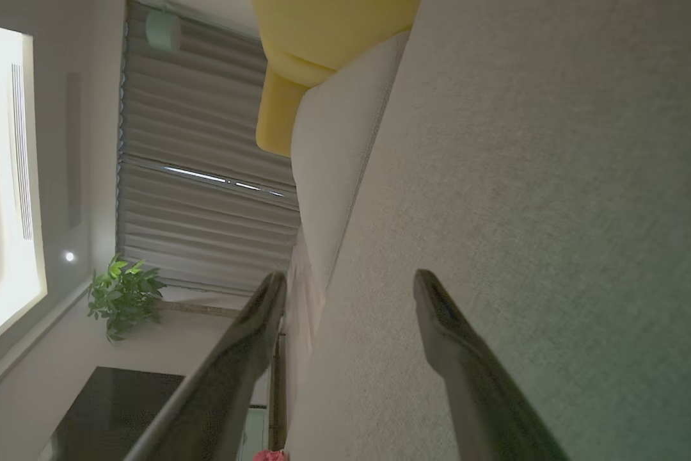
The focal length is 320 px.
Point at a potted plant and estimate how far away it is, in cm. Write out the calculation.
Pixel: (124, 290)
Edge pixels: (109, 263), (137, 323)
Apparent span = sqrt((137 - 109)**2 + (323 - 263)**2) = 66 px
Real span ~ 66.6 cm
Distance from the camera = focal length * real span / apparent span = 320 * 66.6 / 66 = 322.9 cm
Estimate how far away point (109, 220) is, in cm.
347.5
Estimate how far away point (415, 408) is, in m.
0.19
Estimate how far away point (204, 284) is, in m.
4.01
